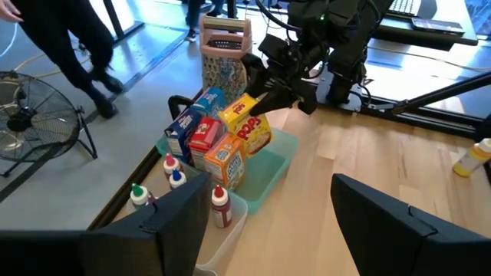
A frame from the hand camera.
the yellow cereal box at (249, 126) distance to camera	47.7 centimetres
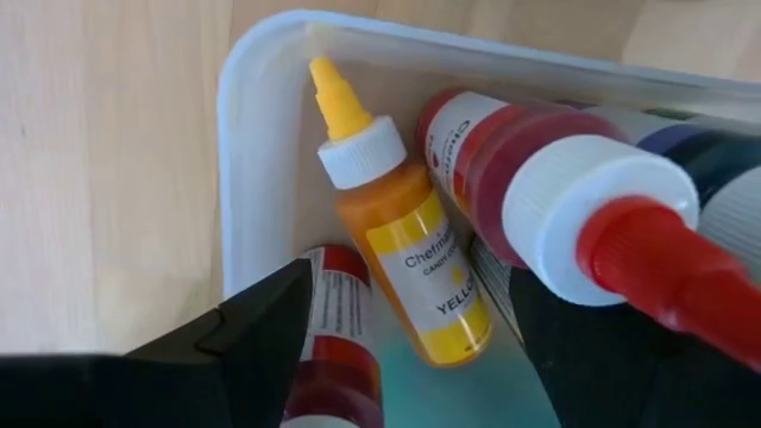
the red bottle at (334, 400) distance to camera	9.3 centimetres
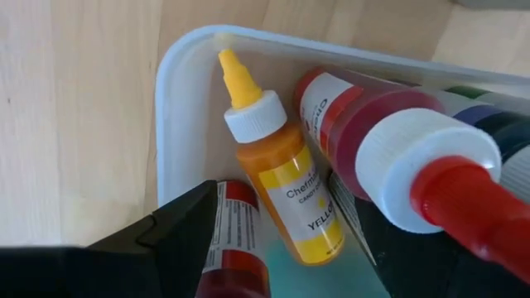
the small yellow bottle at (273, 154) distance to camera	11.2 centimetres
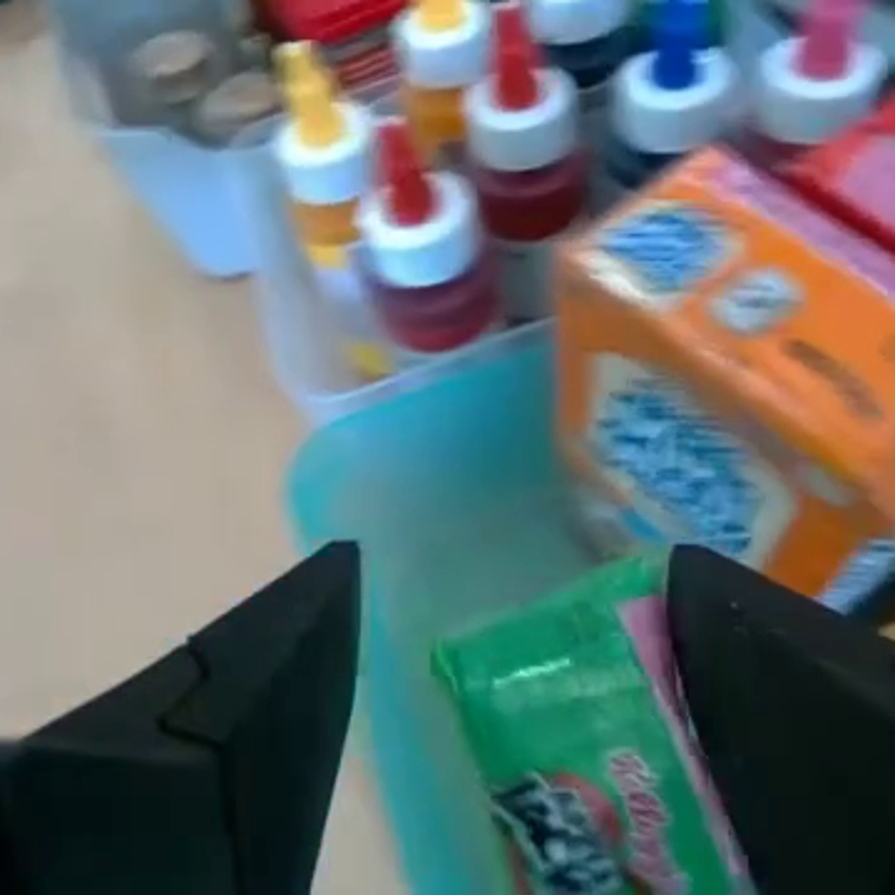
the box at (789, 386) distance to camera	12.5 centimetres
